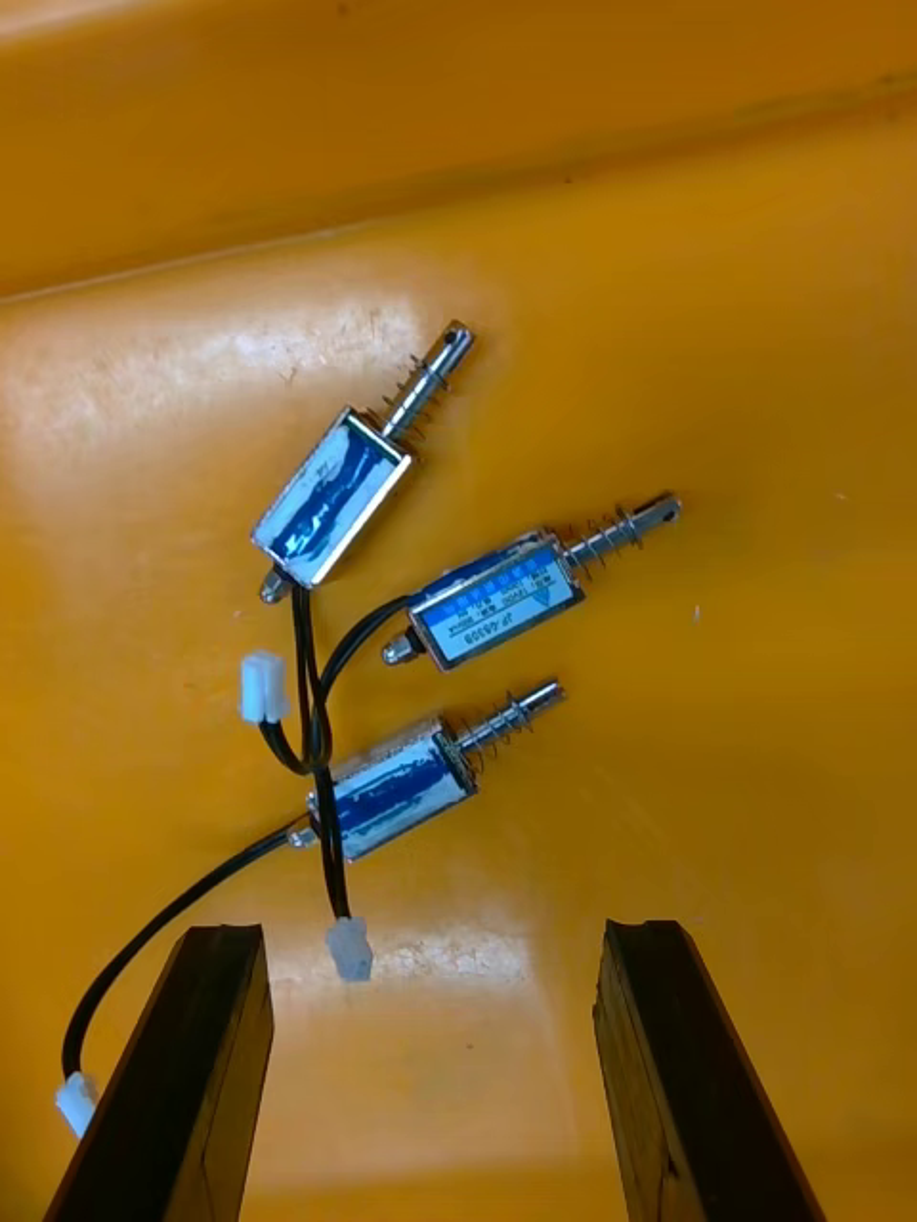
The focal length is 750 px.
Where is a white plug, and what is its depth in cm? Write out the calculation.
Pixel: (262, 680)
Endpoints: (264, 652), (264, 720)
Size in pixels = 720 − 652 = 68 px
True size ≈ 1.4 cm
Depth = focal length × true size / size in pixels = 750 × 1.4 / 68 = 15.4 cm
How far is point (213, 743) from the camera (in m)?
0.16
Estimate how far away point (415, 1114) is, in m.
0.18
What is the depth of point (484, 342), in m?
0.14
